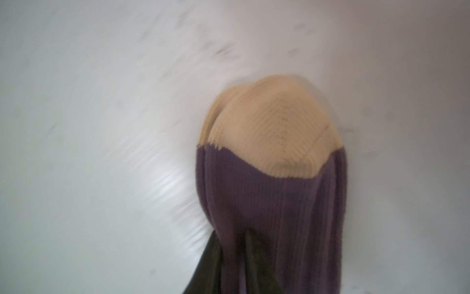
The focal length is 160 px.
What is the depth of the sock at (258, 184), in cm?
9.1
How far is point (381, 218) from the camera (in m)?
0.092
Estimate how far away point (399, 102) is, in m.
0.089
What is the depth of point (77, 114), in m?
0.110
